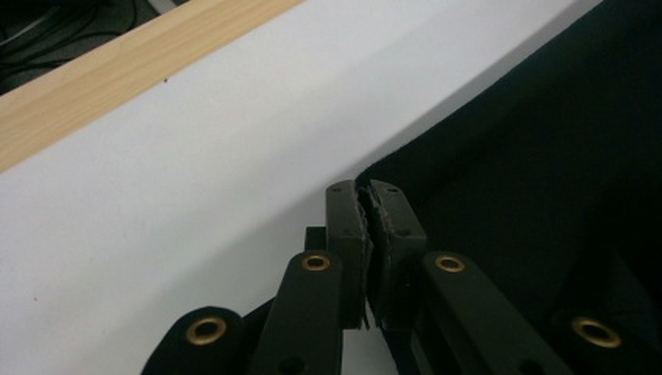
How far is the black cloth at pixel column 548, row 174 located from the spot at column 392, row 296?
17.1 centimetres
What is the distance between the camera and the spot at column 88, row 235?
20.2 centimetres
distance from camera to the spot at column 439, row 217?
19.3 centimetres
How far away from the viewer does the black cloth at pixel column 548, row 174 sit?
20.3 centimetres
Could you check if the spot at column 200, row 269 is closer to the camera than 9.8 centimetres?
nope
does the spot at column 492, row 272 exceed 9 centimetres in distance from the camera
yep
